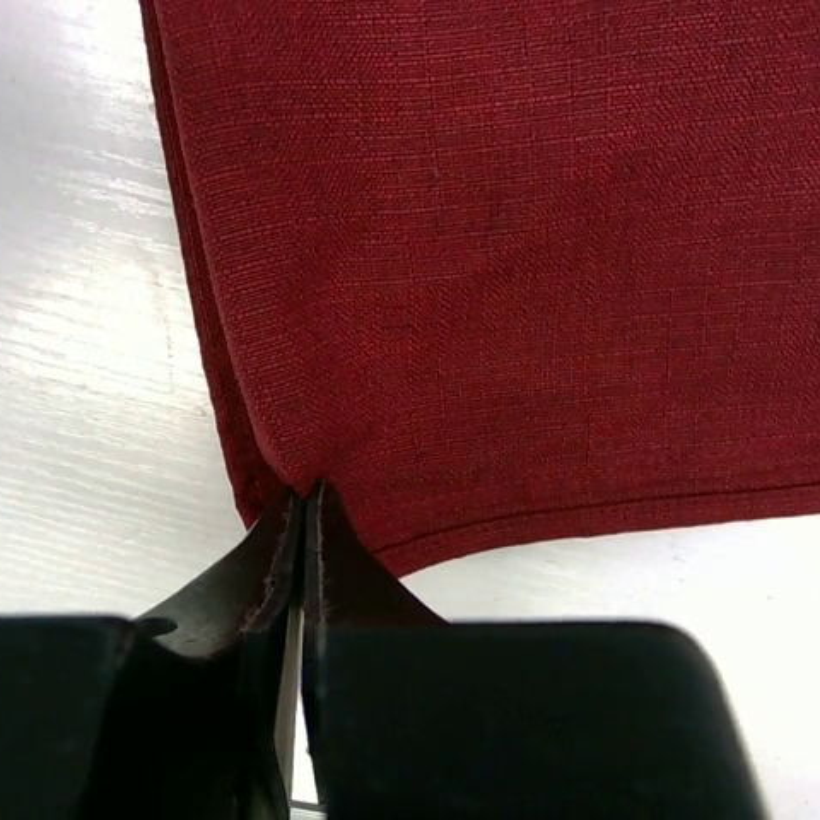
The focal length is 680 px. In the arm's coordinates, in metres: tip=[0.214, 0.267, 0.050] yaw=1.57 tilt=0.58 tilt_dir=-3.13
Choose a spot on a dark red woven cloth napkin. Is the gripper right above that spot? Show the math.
Dark red woven cloth napkin: pixel (518, 257)
Where the gripper would land: (312, 473)
Offset right in the picture ≈ 0.048 m
Offset up in the picture ≈ 0.051 m
Picture right, in the arm's axes = (cos(yaw), sin(yaw)) = (cos(1.57), sin(1.57)) = (0.001, 1.000)
Picture up, in the arm's axes = (-sin(yaw), cos(yaw)) = (-1.000, 0.001)
Move = offset right × picture right + offset up × picture up = 0.048 × (0.001, 1.000) + 0.051 × (-1.000, 0.001) = (-0.051, 0.048) m
Target = tip + move = (0.214, 0.267) + (-0.051, 0.048) = (0.163, 0.315) m
Distance to move = √((-0.051)² + 0.048²) = 0.070 m
Lined up (within 0.02 m)? 0.070 ≥ 0.02, so no
